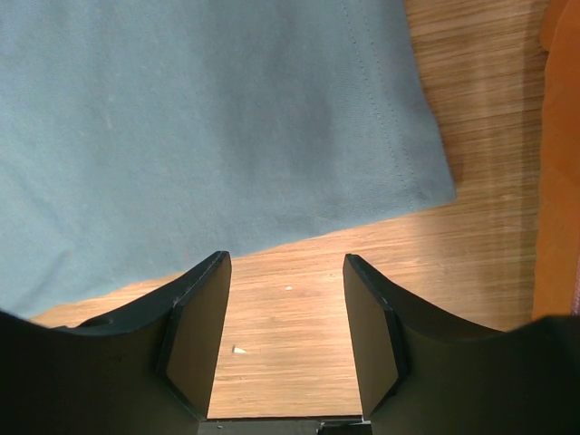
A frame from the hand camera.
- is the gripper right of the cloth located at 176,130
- Yes.
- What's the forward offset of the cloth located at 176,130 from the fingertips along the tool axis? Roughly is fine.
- 7 centimeters more.
